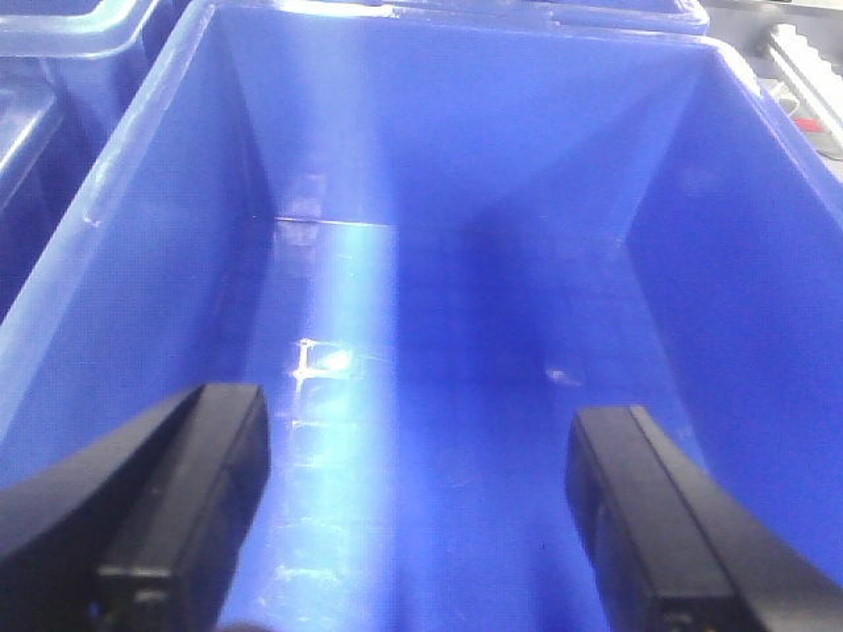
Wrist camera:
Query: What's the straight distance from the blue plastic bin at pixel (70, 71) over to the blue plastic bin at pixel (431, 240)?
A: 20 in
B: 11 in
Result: B: 11 in
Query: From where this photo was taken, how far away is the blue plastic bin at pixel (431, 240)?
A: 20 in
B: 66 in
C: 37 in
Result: A: 20 in
